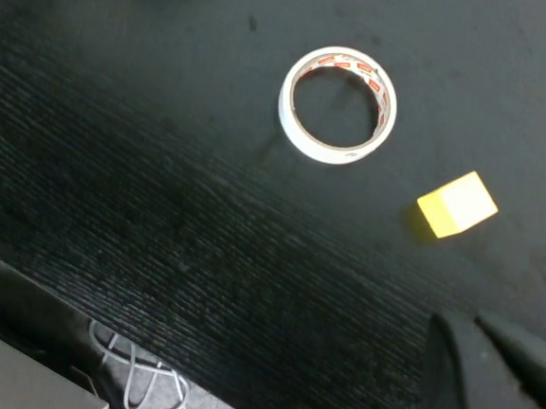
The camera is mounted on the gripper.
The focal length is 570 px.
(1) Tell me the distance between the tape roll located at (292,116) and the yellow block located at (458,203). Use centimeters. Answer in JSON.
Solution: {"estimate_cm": 14.2}
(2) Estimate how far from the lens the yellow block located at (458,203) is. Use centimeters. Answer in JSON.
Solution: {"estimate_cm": 43.9}
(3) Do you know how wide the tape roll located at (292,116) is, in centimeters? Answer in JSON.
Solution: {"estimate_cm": 9.8}
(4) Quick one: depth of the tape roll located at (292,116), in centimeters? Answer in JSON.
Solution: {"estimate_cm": 44.7}
